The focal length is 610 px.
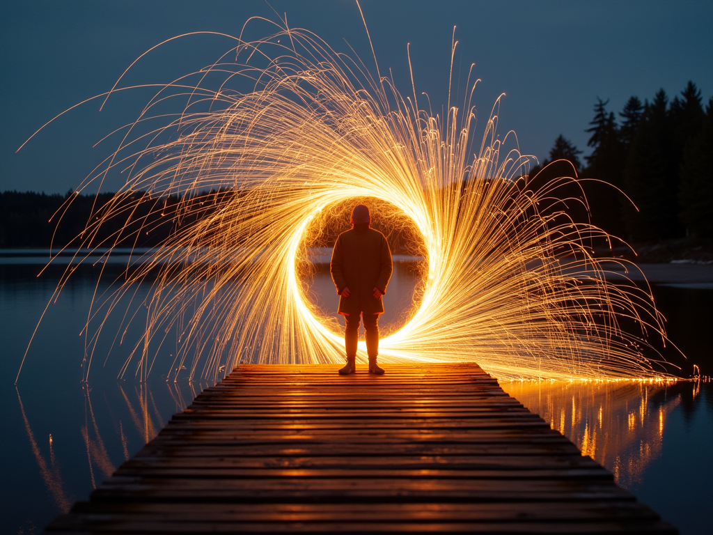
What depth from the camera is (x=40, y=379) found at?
13.1 meters

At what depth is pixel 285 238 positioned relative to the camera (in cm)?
995

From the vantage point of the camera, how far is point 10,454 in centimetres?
862

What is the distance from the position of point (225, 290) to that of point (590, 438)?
2603 cm

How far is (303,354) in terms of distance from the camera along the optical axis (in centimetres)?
1434

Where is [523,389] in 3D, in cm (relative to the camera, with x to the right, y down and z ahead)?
(314, 229, 1138)

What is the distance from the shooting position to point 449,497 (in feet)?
11.7

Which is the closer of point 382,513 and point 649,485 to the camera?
point 382,513

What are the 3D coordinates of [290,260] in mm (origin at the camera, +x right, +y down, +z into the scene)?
(-1074, -119, 9891)

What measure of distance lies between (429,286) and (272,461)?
6149 millimetres

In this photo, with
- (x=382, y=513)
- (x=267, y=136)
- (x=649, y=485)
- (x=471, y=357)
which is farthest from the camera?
(x=471, y=357)

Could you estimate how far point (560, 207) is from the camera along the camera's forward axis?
197 feet

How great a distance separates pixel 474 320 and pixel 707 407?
183 inches

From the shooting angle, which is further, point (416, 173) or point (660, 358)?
point (660, 358)

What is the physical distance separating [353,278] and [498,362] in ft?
23.8

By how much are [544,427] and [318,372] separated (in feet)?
10.5

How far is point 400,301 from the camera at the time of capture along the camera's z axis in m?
27.0

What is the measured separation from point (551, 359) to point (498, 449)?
9720 millimetres

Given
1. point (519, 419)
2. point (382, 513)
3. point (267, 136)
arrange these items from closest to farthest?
point (382, 513), point (519, 419), point (267, 136)

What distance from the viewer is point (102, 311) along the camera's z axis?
79.8 ft

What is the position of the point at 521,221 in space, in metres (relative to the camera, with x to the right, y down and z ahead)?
(14.43, -4.06, 53.12)

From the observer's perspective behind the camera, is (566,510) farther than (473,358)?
No

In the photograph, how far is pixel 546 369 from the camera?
12.7 metres
